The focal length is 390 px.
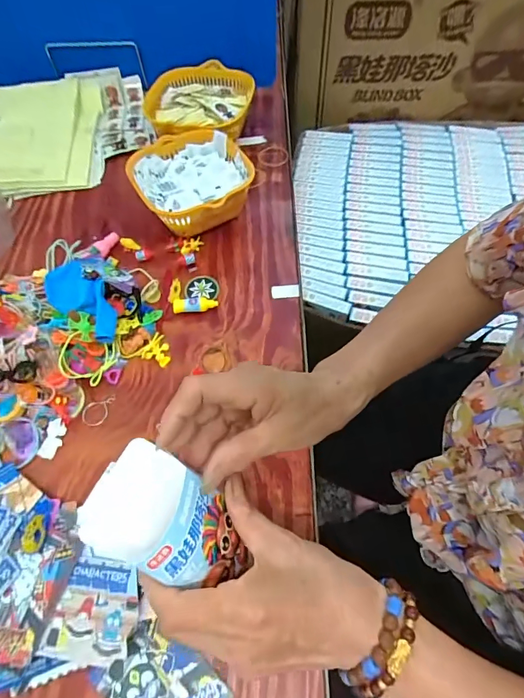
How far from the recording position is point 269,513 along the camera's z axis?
0.336m

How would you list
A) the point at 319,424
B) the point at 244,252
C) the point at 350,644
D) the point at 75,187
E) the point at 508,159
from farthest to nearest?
the point at 508,159, the point at 75,187, the point at 244,252, the point at 319,424, the point at 350,644

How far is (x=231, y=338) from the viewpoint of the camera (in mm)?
425

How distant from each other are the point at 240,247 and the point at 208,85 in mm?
276

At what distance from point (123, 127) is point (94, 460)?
20.08 inches

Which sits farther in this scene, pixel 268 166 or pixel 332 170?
pixel 332 170

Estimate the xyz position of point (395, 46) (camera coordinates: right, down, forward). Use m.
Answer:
(0.235, -0.532, 0.692)

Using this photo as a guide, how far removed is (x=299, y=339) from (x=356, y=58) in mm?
599

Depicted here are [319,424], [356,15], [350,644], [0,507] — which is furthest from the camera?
[356,15]

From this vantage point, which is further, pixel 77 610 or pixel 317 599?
pixel 77 610

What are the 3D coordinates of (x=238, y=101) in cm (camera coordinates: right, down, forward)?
(-3.4, -35.6, 56.8)

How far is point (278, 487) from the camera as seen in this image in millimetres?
349

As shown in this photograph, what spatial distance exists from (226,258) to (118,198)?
0.178m

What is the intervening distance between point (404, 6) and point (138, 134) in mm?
483

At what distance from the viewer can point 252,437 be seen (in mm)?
255

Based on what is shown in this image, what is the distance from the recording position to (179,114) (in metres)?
0.552

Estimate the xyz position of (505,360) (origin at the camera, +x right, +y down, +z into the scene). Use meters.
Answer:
(0.172, 0.008, 0.280)

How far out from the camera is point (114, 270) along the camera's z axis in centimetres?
46.8

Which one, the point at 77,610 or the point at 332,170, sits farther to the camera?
the point at 332,170

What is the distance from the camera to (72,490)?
35.1 cm

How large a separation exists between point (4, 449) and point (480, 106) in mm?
975

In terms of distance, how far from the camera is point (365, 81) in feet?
2.419

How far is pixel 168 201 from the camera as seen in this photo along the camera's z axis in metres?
0.490
